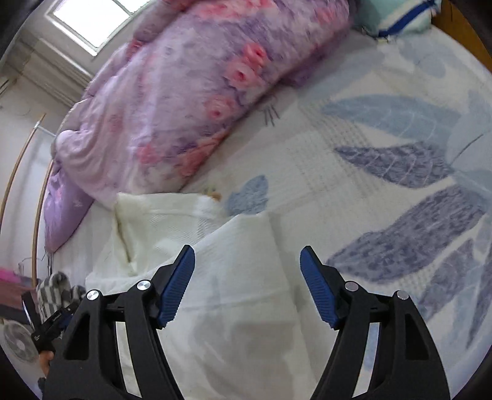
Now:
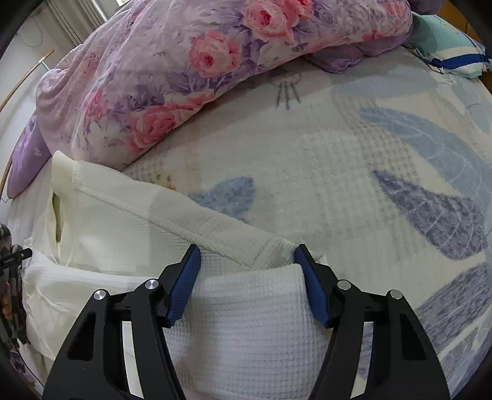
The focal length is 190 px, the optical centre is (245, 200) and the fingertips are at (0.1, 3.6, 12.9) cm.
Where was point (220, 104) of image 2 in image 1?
[231, 134]
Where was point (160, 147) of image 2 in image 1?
[201, 172]
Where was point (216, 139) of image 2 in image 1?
[236, 157]
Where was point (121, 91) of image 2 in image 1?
[168, 144]
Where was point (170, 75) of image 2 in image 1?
[198, 128]
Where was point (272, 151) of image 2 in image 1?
[270, 155]
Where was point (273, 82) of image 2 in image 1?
[259, 108]
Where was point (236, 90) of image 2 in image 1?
[238, 122]
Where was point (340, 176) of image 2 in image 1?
[313, 158]
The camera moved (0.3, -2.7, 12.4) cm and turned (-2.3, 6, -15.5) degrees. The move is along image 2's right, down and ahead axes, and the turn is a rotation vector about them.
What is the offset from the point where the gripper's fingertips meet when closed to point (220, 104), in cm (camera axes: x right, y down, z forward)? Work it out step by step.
Match in image 1: (231, 134)
Lens distortion: too large to triangulate
Depth: about 23.3 cm
Right of the camera: about -3.4 cm
Down from the camera: about -12.9 cm
From the fingertips = (right, down, depth) - fingertips = (-3.4, -12.9, 23.3) - (0.1, 3.6, 12.9) = (-3.5, -16.5, 10.4) cm
Would the fingertips close on that exact spot? no
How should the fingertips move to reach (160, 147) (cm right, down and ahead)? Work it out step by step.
Match in image 1: (201, 172)
Lens distortion: too large to triangulate
Depth: about 22.3 cm
Right of the camera: about -11.0 cm
Down from the camera: about -6.8 cm
From the fingertips = (right, down, depth) - fingertips = (-11.0, -6.8, 22.3) - (0.1, 3.6, 12.9) = (-11.1, -10.4, 9.4) cm
Would the fingertips close on that exact spot? no
